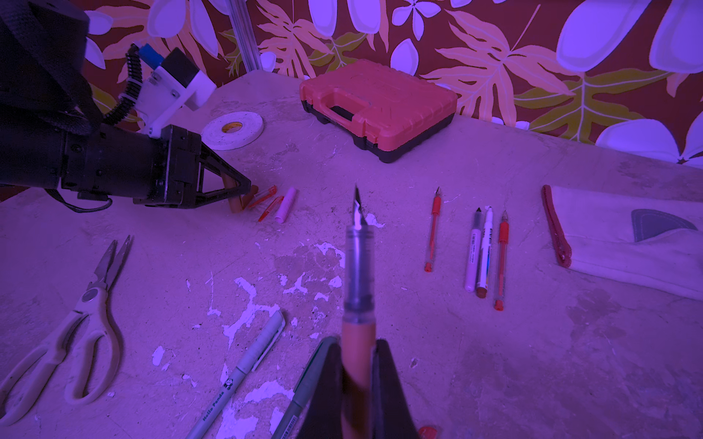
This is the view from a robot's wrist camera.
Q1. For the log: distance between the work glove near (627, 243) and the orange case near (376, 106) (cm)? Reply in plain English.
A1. Somewhere around 37.0 centimeters.

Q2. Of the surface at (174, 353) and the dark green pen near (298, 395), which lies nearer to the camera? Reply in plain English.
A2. It's the dark green pen near (298, 395).

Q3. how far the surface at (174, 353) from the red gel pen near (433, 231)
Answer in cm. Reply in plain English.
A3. The distance is about 31.2 centimeters.

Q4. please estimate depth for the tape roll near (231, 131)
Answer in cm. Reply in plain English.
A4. The tape roll near (231, 131) sits about 51.0 centimeters away.

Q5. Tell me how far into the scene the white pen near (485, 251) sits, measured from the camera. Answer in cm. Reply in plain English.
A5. Roughly 29.0 centimeters from the viewpoint.

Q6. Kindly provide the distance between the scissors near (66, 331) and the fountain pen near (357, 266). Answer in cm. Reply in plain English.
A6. Roughly 36.6 centimeters.

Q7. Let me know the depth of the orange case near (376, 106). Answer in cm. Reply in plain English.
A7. I'd estimate 42.3 centimeters.

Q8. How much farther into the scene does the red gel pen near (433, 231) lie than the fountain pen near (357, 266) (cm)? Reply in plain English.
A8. My estimate is 23.5 centimeters.

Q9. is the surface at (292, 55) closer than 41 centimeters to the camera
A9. no

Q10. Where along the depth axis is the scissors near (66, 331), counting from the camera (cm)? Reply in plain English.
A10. The depth is 26.1 centimeters.

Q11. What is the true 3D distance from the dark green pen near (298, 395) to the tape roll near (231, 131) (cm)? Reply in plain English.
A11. Around 47.4 centimeters.

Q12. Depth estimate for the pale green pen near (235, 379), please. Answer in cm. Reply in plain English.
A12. Maybe 22.3 centimeters.

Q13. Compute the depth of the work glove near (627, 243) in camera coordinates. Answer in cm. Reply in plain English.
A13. Its depth is about 28.4 centimeters.

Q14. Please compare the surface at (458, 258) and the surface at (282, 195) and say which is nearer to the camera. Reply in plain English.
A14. The closer one is the surface at (458, 258).

